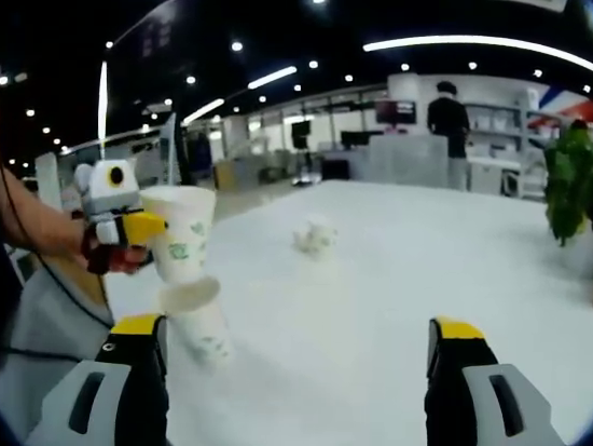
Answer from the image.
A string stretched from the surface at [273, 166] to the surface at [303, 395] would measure 603.0 cm.
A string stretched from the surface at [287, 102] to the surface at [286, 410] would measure 638.8 cm.
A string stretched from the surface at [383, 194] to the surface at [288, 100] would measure 563.1 cm.
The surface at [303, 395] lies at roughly 19.0 cm from the camera.
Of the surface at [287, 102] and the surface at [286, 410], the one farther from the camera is the surface at [287, 102].
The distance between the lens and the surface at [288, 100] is 553.5 cm.
